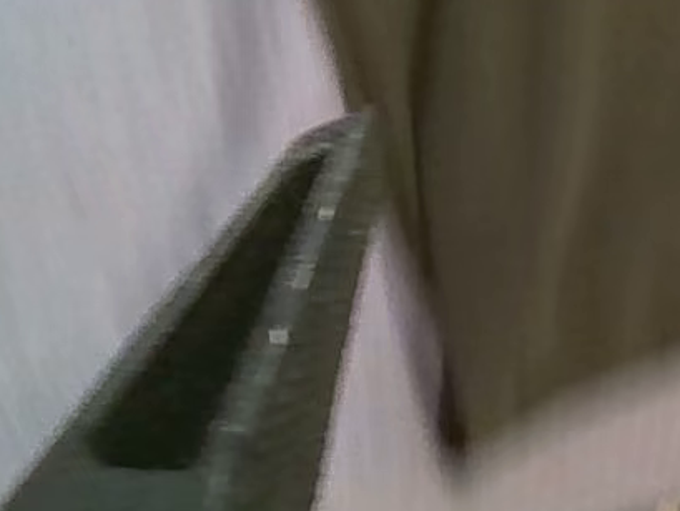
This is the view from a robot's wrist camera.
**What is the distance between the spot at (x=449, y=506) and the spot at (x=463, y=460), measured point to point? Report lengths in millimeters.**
approx. 14 millimeters

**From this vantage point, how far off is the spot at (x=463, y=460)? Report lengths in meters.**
approx. 0.261 meters

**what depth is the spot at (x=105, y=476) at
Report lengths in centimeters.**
approx. 8.0 centimeters

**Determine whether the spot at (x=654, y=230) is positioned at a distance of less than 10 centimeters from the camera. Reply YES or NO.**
NO

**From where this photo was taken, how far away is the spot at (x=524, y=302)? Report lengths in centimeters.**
approx. 24.8 centimeters

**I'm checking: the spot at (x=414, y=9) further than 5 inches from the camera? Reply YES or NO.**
YES

